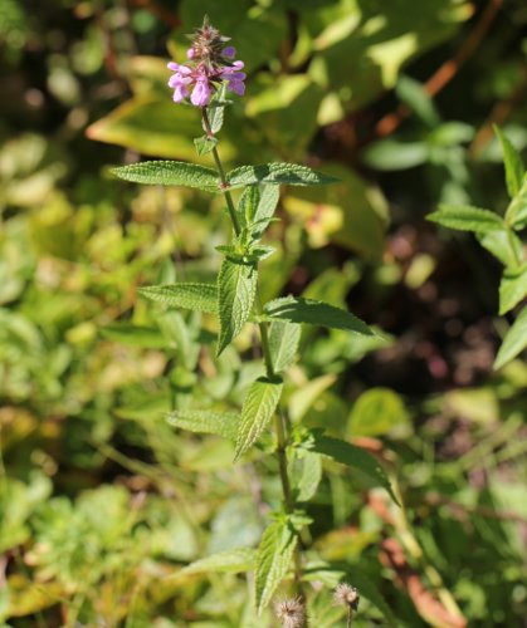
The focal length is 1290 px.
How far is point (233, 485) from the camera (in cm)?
84.3
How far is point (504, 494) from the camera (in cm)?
85.6
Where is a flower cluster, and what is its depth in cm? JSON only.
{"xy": [206, 68], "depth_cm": 55.9}
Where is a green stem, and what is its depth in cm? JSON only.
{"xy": [266, 352], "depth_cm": 61.6}
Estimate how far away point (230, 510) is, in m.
0.832
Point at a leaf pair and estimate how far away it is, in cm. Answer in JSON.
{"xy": [213, 177], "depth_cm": 58.5}
